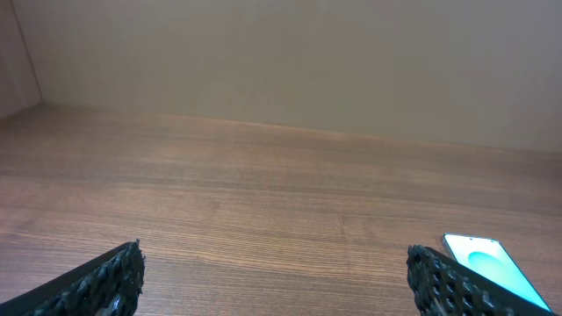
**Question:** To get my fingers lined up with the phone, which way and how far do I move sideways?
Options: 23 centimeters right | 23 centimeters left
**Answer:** 23 centimeters right

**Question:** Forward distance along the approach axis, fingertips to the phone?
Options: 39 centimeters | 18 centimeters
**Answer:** 18 centimeters

